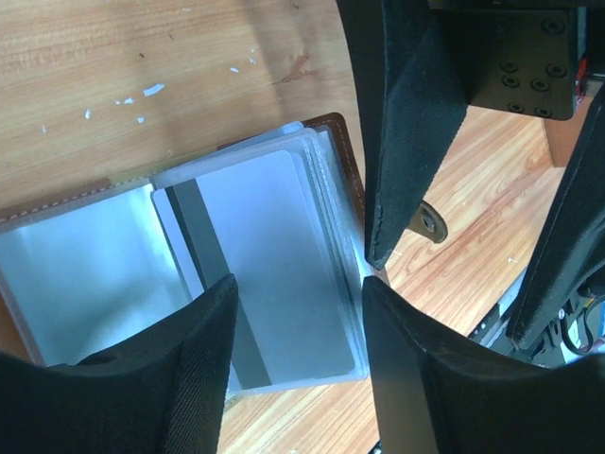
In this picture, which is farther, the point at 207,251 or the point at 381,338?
the point at 207,251

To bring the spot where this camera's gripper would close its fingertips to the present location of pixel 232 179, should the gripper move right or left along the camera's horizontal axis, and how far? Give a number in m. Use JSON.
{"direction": "left", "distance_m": 0.025}

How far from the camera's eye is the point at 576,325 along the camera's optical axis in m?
0.373

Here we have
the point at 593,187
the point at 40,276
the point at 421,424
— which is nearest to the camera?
the point at 421,424

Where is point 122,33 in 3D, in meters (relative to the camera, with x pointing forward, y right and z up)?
(0.151, -0.067, 0.072)

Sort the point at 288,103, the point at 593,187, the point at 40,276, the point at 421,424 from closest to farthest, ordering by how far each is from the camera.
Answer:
the point at 421,424, the point at 593,187, the point at 40,276, the point at 288,103

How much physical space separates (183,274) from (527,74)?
13.6 centimetres

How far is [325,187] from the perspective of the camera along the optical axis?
0.139 metres

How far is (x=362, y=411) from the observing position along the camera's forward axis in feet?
0.730

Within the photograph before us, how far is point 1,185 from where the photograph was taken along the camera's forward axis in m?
0.128

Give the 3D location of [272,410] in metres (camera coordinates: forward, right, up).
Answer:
(0.188, -0.014, -0.085)

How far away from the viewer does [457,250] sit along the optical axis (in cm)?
27.9

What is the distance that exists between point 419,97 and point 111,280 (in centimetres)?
11.9

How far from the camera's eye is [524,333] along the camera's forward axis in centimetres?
11.4

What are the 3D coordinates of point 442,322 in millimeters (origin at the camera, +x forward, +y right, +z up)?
(269, 93, -63)

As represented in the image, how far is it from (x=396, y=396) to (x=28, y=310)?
0.105m

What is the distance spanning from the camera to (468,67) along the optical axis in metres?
0.147

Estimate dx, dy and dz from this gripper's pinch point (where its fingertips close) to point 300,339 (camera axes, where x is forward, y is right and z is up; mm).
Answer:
(1, -1, -21)

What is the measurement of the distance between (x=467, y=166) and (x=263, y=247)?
202mm

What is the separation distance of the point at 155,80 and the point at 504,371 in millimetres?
153

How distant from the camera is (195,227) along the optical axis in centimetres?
14.5

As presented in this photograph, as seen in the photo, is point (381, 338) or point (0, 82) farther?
point (0, 82)

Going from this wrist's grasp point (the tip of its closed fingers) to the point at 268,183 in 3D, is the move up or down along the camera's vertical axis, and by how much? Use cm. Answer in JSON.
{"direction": "up", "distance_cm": 3.5}

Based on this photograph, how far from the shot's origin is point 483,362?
0.070m

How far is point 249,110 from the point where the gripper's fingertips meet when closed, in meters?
0.083

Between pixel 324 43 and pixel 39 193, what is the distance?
0.150 metres

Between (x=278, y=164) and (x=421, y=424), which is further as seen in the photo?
(x=278, y=164)
